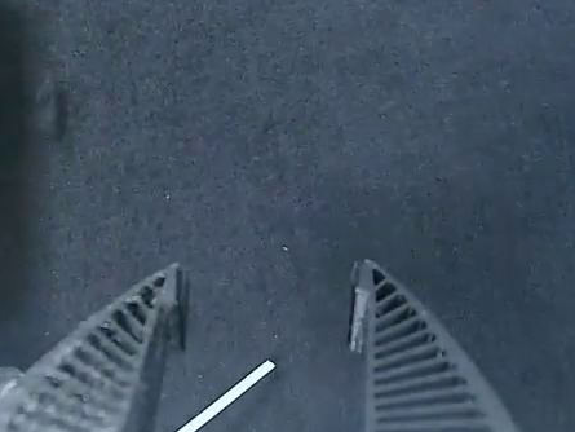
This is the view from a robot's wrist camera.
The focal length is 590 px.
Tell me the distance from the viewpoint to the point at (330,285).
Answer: about 8.1 in
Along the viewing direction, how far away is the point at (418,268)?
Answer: about 8.3 in
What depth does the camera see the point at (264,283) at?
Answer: about 8.0 in
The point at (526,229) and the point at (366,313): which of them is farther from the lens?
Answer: the point at (526,229)
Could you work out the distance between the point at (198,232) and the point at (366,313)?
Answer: about 4.0 in
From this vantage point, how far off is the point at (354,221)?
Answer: about 8.3 in
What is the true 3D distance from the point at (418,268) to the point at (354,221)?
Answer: about 1.1 in
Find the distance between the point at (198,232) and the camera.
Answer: about 8.0 in
